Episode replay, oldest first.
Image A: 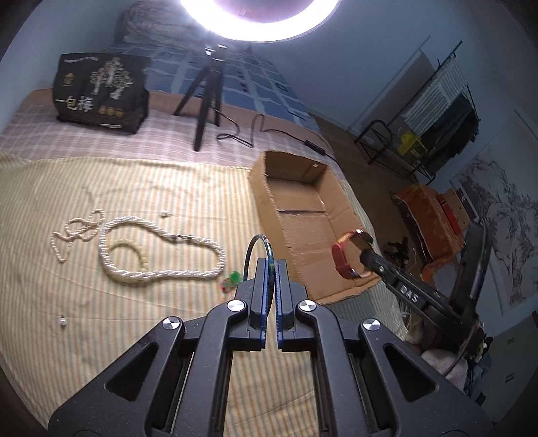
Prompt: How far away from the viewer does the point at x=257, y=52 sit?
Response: 1.23 m

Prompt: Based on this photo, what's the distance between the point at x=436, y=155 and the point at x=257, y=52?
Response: 2.22 m

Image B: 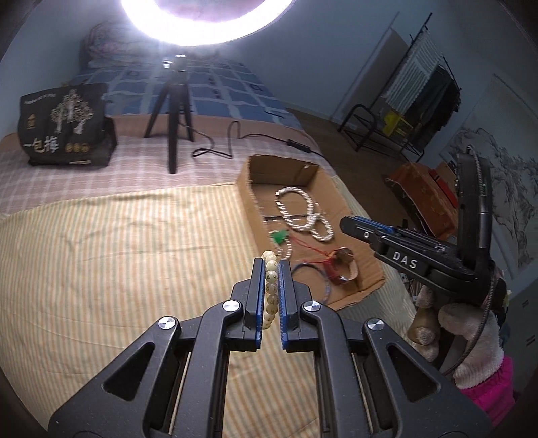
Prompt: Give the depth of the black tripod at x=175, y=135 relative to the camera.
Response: 0.31 m

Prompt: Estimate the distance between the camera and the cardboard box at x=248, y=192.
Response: 0.29 m

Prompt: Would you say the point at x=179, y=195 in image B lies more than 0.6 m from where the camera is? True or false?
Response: false

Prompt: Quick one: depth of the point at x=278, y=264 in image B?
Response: 0.12 m

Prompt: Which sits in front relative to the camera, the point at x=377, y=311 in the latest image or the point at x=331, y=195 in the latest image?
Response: the point at x=377, y=311 in the latest image

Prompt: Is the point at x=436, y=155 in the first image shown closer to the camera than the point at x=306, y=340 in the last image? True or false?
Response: false

